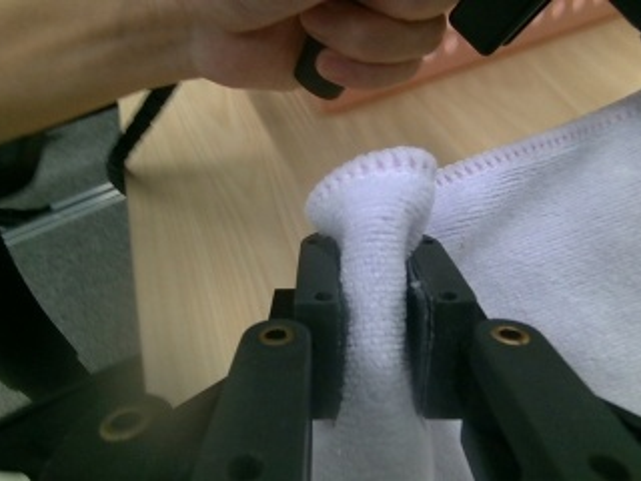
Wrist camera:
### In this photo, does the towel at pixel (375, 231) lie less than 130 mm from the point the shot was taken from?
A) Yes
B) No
A

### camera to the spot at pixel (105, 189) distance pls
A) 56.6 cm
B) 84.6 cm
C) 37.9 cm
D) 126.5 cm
D

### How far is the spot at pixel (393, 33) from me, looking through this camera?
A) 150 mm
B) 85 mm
A

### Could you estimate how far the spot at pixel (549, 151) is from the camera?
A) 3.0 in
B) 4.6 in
B

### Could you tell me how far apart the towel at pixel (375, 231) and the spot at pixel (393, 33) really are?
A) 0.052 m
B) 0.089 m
B

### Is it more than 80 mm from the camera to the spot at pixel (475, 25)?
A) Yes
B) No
A

